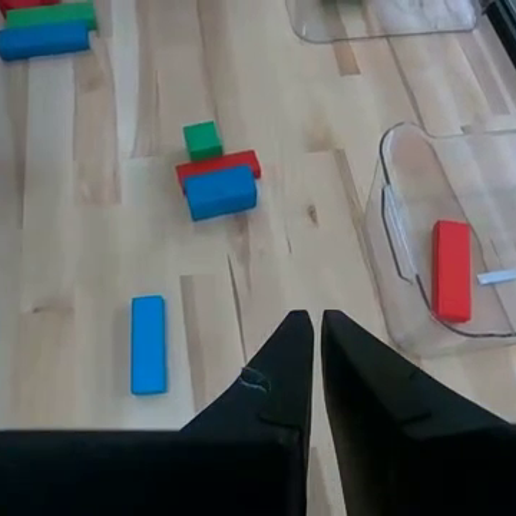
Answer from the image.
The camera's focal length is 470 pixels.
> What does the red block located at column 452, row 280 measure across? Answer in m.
0.032 metres
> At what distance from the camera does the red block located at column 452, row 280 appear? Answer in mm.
394 millimetres
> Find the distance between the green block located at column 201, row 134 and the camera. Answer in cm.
42.8 centimetres
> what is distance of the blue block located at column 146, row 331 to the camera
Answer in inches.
14.3 inches
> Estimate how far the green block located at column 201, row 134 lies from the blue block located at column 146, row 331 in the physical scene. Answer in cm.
18.6 centimetres
